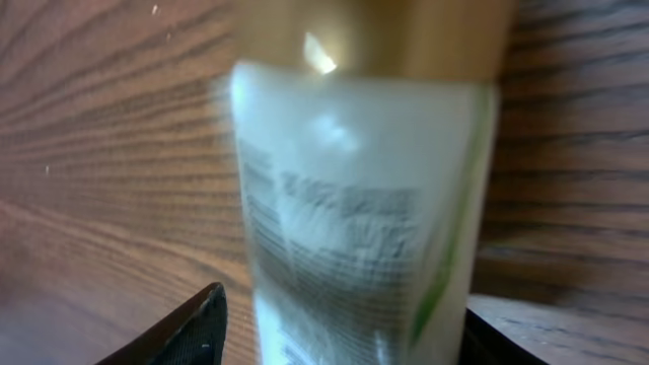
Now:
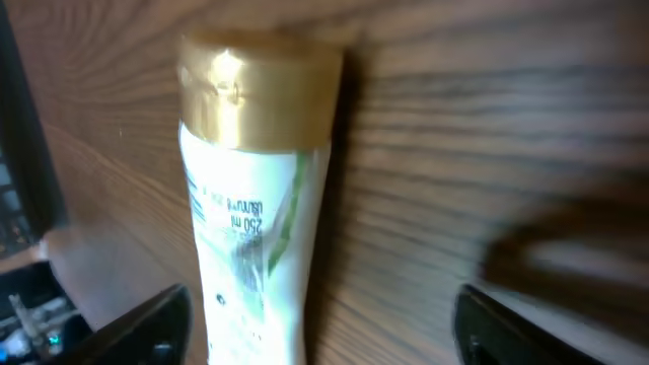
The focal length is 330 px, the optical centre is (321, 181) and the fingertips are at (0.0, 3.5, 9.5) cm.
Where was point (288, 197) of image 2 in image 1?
[458, 179]
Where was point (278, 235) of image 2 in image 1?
[436, 261]
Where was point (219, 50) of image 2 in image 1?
out of view
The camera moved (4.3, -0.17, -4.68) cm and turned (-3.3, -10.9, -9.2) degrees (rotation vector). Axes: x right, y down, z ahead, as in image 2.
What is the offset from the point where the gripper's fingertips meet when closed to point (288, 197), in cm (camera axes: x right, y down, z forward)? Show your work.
Match in image 1: (458, 179)
Lens distortion: small
Without the rotation = (458, 179) rotated by (3.3, 10.9, 9.2) degrees = (539, 188)
Disparity in x = 539 - 288 = 251 px
Pixels from centre = 539 - 321 = 218 px
Depth = (focal length * move right - pixels from centre * move ahead) / disparity = (330 * 4.3 - 218 * (-4.68)) / 251 = (1419 - (-1020.24)) / 251 = 2439.24 / 251 = 9.7 cm
Right of the camera = (x - centre x) * depth / focal length = (288 - 321) * 9.7 / 330 = -1.0 cm
Down from the camera = (y - centre y) * depth / focal length = (197 - 181) * 9.7 / 330 = 0.5 cm
Offset = (right, down, depth) - fingertips = (-1.0, 0.5, 9.7) - (0.0, 3.5, 9.5) = (-1.0, -3.0, 0.2) cm
Between the fingers? no
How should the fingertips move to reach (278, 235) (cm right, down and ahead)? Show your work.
Match in image 1: (436, 261)
Lens distortion: small
Without the rotation = (436, 261) rotated by (3.3, 10.9, 9.2) degrees = (495, 271)
Disparity in x = 495 - 278 = 217 px
Pixels from centre = 495 - 321 = 174 px
Depth = (focal length * move right - pixels from centre * move ahead) / disparity = (330 * 4.3 - 174 * (-4.68)) / 217 = (1419 - (-814.32)) / 217 = 2233.32 / 217 = 10.3 cm
Right of the camera = (x - centre x) * depth / focal length = (278 - 321) * 10.3 / 330 = -1.3 cm
Down from the camera = (y - centre y) * depth / focal length = (235 - 181) * 10.3 / 330 = 1.7 cm
Offset = (right, down, depth) - fingertips = (-1.3, 1.7, 10.3) - (0.0, 3.5, 9.5) = (-1.3, -1.8, 0.8) cm
Between the fingers? maybe
